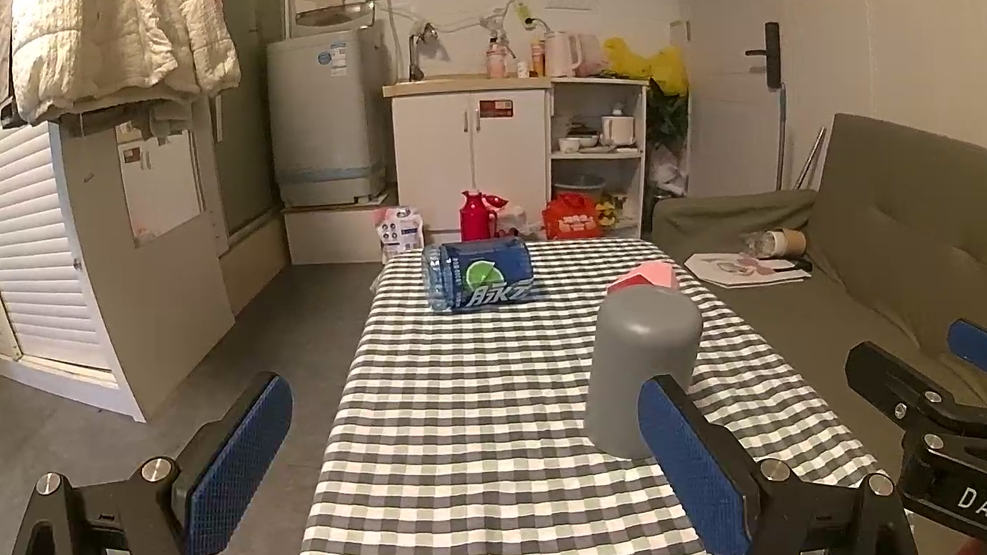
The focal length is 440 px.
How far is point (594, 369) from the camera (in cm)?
26.6
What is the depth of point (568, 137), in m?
2.076
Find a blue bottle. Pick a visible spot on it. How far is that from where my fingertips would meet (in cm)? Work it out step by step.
Where the fingertips would meet: at (463, 368), depth ≈ 13.1 cm
Blue bottle: at (486, 272), depth ≈ 45.1 cm
Ahead = object depth − fingertip depth = 45.1 − 13.1 = 32.0 cm
Right of the fingertips ≈ 2.3 cm
Down from the fingertips ≈ -1.5 cm
Total distance = √(ahead² + right² + down²) = √(32.0² + 2.3² + (-1.5)²) = 32.1 cm
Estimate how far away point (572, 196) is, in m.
1.917
